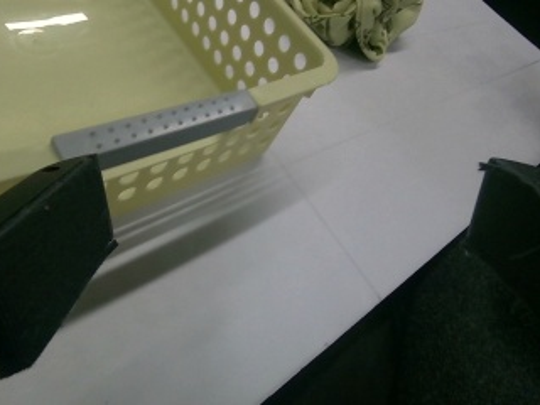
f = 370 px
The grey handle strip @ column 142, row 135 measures 1.3 centimetres across.
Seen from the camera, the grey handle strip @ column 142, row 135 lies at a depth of 12.3 centimetres.
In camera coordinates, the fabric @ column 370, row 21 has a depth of 31.7 centimetres.
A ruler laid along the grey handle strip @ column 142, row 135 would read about 7.4 centimetres.
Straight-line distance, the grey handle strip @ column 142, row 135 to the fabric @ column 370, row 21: 27.2 centimetres.
